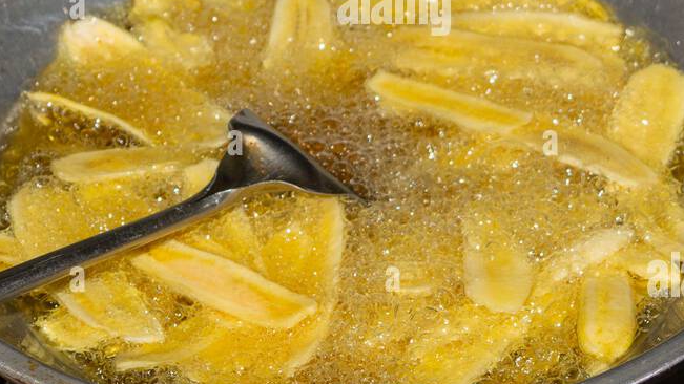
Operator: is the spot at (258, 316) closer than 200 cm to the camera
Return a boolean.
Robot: true
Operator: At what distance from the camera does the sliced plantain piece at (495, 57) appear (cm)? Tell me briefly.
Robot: From the lens, the sliced plantain piece at (495, 57) is about 93.8 cm away.
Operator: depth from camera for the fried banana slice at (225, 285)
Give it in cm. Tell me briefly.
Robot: The fried banana slice at (225, 285) appears at a camera distance of 81.7 cm.
